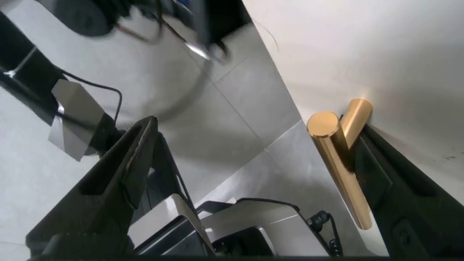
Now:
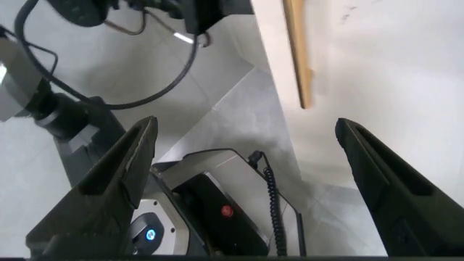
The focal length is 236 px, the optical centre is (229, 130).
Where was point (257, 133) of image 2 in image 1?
[311, 187]
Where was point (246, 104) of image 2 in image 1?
[302, 150]
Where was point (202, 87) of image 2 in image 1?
[254, 129]
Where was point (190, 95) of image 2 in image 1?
[240, 136]
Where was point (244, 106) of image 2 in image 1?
[300, 152]
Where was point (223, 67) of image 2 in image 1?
[279, 109]
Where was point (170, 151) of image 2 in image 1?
[215, 188]
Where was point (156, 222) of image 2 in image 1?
out of view
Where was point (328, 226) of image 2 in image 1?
out of view
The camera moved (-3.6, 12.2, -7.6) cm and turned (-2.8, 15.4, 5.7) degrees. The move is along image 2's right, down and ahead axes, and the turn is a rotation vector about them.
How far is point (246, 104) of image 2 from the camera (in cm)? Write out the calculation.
Same point in image 1: (302, 150)
Lens distortion: small
With the camera's turn undone = (302, 150) rotated by (2.8, -15.4, -5.7) degrees = (237, 134)
Disparity in y = 134 - 104 = 30 px
Pixels from centre = 134 - 130 = 4 px
Depth = (focal length · move down - pixels from centre · move ahead) / disparity = (236 · 12.2 - 4 · (-7.6)) / 30 = (2879.2 - (-30.4)) / 30 = 2909.6 / 30 = 97.0 cm
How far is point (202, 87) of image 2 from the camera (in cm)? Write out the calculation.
Same point in image 1: (254, 129)
Lens distortion: small
With the camera's turn undone = (254, 129) rotated by (2.8, -15.4, -5.7) degrees = (189, 118)
Disparity in y = 118 - 87 = 31 px
Pixels from centre = 118 - 130 = -12 px
Depth = (focal length · move down - pixels from centre · move ahead) / disparity = (236 · 12.2 - (-12) · (-7.6)) / 31 = (2879.2 - 91.2) / 31 = 2788 / 31 = 89.9 cm
